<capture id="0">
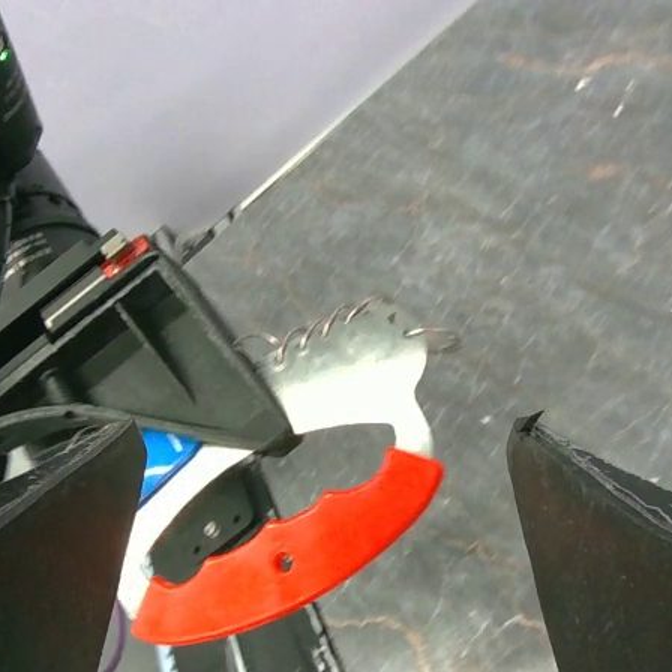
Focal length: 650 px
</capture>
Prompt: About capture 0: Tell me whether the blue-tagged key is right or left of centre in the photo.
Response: Left

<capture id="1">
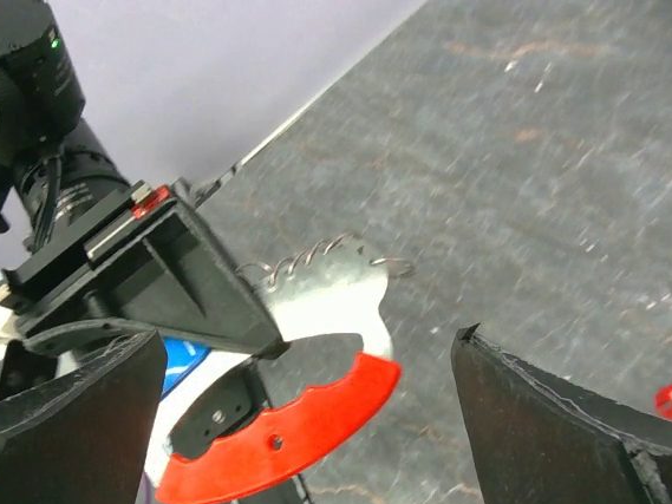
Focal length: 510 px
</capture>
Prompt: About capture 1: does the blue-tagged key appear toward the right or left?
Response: Left

